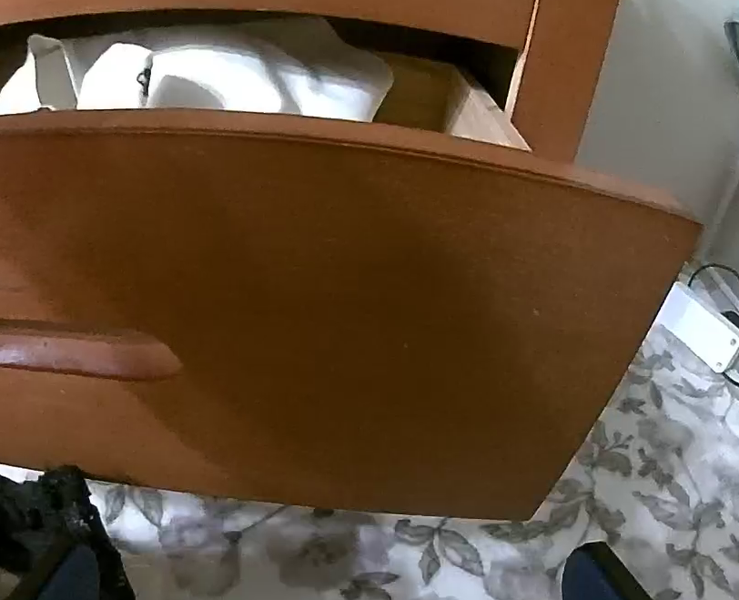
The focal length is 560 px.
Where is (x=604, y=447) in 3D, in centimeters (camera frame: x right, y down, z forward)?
(19.4, 11.4, 41.8)

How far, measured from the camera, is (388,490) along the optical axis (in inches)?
7.86

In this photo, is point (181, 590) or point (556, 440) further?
point (181, 590)

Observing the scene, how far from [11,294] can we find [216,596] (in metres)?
0.217

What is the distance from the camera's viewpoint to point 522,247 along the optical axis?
0.460 ft

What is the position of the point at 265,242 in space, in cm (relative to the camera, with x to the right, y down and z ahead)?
(-2.6, -1.5, 13.9)

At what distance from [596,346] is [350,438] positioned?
8.5 cm

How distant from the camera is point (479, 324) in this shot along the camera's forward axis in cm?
15.5

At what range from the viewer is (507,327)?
155 millimetres

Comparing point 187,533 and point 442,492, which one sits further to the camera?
point 187,533

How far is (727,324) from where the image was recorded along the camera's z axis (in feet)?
1.718

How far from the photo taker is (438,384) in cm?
16.8

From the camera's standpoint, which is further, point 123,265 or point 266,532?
point 266,532

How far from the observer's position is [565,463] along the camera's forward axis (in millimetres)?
193

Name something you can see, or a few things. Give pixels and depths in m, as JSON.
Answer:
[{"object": "white cloth", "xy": [223, 73], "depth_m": 0.308}, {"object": "open drawer", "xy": [243, 302], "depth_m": 0.149}]

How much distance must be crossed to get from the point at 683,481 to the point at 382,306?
0.390 m

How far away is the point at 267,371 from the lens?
0.164m

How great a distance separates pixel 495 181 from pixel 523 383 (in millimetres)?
68
